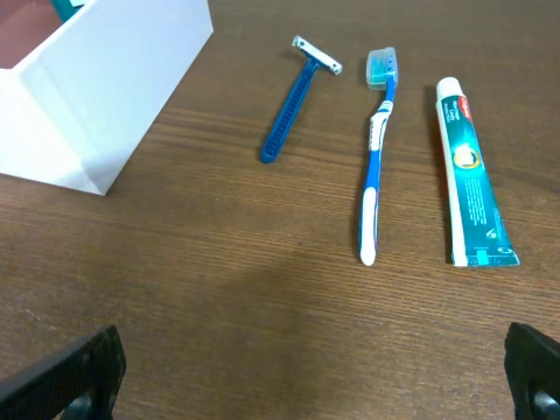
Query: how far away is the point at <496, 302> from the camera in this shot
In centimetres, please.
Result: 19.4
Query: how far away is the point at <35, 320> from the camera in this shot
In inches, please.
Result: 8.1
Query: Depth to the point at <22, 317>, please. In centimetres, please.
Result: 20.6
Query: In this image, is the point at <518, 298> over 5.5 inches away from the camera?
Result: Yes
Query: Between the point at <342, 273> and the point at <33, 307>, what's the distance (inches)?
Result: 6.6
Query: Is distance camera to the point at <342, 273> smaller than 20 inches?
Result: Yes
